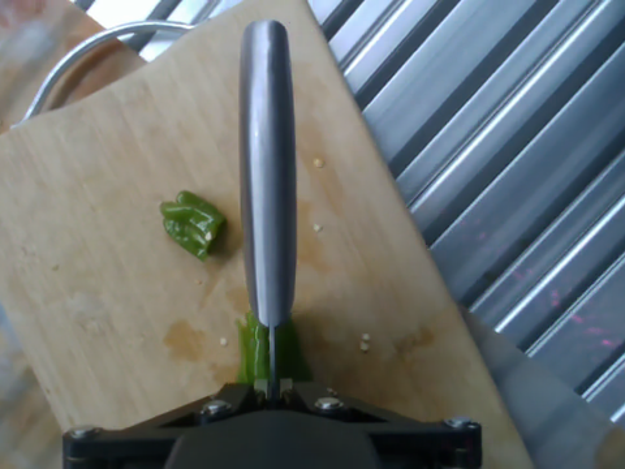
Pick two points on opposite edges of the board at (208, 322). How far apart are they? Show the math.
True size ≈ 23.3 cm
Edge pixels: (50, 401), (412, 221)
Size in pixels = √((412 - 50)² + (401 - 221)²) = 404 px
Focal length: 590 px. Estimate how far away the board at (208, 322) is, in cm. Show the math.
Depth = focal length · true size / size in pixels = 590 · 23.3 / 404 = 34.0 cm
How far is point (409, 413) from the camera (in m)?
0.321
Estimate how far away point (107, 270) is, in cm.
33.8
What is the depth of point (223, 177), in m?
0.326
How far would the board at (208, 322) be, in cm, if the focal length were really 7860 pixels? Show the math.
Depth = focal length · true size / size in pixels = 7860 · 23.3 / 404 = 453.3 cm
